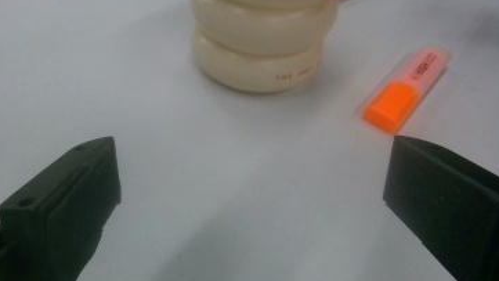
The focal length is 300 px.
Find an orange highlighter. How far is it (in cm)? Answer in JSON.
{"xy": [390, 107], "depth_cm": 20.2}
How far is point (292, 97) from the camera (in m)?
0.223
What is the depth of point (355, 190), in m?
0.175
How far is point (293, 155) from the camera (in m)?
0.188
